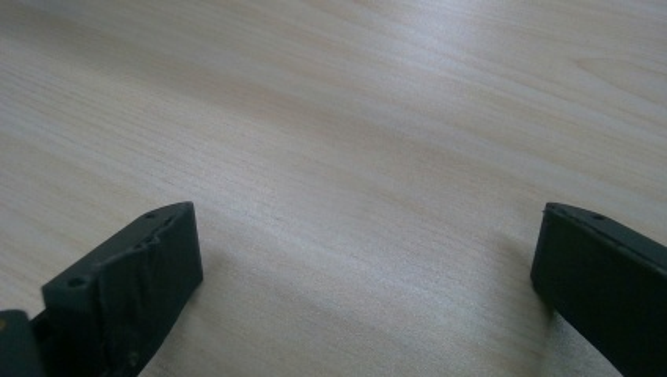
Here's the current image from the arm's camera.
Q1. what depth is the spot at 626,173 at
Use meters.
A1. roughly 0.115 meters

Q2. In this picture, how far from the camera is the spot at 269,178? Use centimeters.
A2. roughly 11.7 centimeters

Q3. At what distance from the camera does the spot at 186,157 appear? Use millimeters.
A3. roughly 120 millimeters

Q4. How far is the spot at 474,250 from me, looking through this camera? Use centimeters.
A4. roughly 10.5 centimeters

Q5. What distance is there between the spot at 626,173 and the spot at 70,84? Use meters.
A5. roughly 0.209 meters

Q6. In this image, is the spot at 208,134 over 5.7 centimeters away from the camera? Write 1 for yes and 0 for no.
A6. 1

